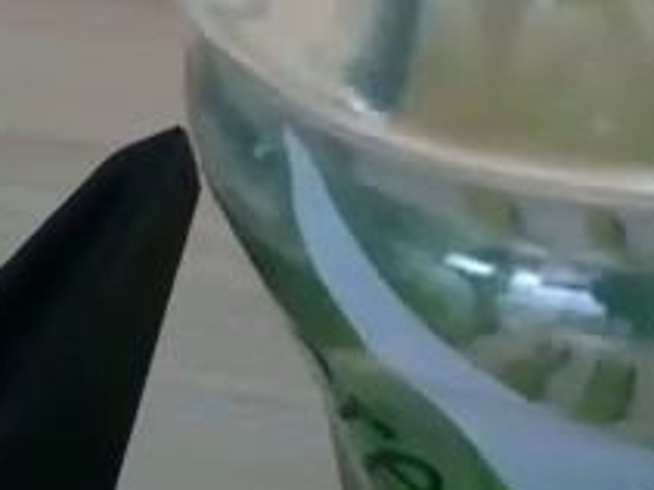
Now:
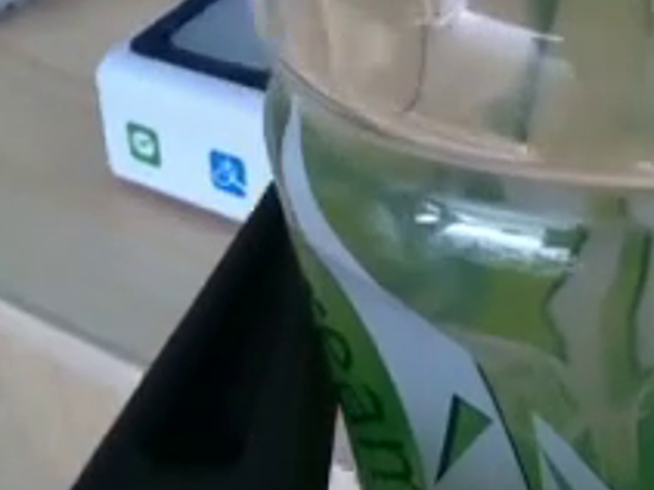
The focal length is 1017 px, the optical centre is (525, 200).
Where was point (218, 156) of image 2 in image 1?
out of view
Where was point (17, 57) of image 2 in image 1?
out of view
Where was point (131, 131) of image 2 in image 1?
out of view
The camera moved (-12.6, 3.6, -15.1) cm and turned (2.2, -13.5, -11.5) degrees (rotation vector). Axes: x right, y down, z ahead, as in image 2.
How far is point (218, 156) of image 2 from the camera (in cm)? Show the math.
Same point in image 1: out of view, so can't triangulate
Depth ≈ 37.2 cm
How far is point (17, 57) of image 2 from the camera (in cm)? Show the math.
Same point in image 1: out of view, so can't triangulate
Depth ≈ 53.2 cm
